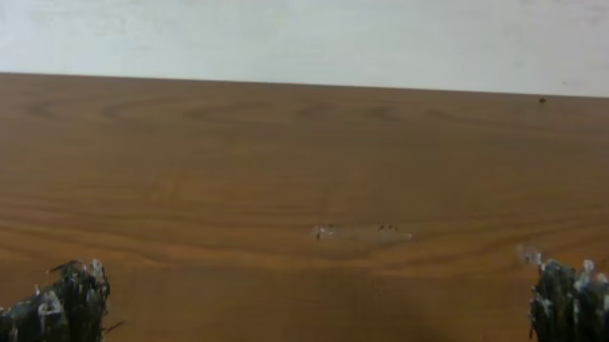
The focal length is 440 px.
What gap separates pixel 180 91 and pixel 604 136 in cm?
53.1

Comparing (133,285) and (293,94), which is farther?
(293,94)

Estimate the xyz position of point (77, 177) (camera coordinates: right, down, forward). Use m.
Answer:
(-0.213, 0.006, 0.409)

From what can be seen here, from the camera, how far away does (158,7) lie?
0.556m

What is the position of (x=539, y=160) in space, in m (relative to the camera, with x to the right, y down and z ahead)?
(0.254, -0.012, 0.466)

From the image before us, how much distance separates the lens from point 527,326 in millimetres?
291

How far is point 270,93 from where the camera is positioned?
0.583 meters

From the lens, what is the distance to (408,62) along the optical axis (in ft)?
1.916

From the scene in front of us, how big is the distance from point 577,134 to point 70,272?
1.793 feet

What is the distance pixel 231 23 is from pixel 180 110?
0.137 meters

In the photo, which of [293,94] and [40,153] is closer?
[40,153]

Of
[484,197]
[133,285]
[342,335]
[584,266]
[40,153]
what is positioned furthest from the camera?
[40,153]

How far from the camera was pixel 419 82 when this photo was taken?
599mm

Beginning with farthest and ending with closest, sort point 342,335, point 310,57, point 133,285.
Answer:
point 310,57 → point 133,285 → point 342,335

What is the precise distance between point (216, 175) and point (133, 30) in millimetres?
284

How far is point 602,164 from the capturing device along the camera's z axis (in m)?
0.462

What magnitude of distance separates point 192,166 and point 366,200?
0.568ft

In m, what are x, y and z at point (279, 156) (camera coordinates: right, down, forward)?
(-0.026, -0.016, 0.453)

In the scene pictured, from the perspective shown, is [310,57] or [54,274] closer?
[54,274]

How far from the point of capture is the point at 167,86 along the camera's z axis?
23.15 inches

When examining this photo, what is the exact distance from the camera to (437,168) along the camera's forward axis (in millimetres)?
443

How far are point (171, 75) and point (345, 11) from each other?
0.842 feet

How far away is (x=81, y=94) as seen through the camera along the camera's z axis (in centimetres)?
55.9
